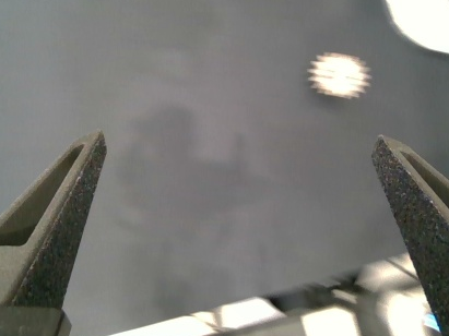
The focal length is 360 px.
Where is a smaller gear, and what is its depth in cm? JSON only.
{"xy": [339, 78], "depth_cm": 35.7}
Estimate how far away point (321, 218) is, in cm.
40.3
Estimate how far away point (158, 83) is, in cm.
36.2
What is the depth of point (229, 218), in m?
0.391
